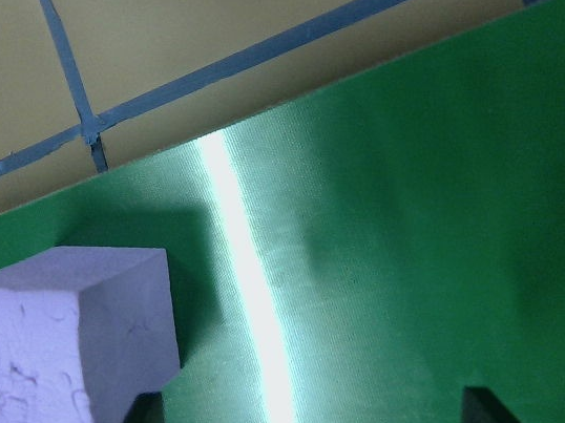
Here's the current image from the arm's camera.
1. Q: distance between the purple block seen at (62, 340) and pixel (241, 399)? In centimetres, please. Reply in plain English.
Straight-line distance, the purple block seen at (62, 340) to pixel (241, 399): 8.2 cm.
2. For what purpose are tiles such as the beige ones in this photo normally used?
Covering floors or walls
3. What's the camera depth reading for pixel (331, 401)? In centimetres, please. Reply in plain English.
The z-distance from the camera to pixel (331, 401) is 19.8 cm.
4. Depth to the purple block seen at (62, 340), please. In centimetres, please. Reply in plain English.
The camera sees the purple block seen at (62, 340) at a depth of 16.6 cm.
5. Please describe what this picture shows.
The picture shows a pale purple block at the left on a glossy green surface, which bears a bright white streak of reflected light.
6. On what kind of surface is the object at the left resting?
It is resting on a smooth, shiny green surface.
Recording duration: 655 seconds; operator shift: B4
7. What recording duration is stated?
655 seconds
